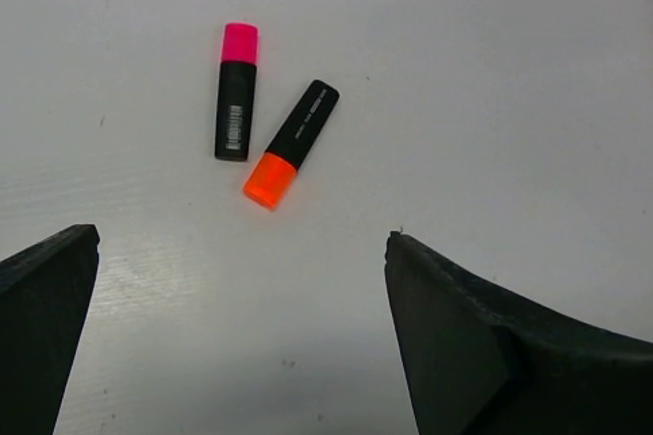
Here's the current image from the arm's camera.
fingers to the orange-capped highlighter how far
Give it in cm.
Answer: 22.0 cm.
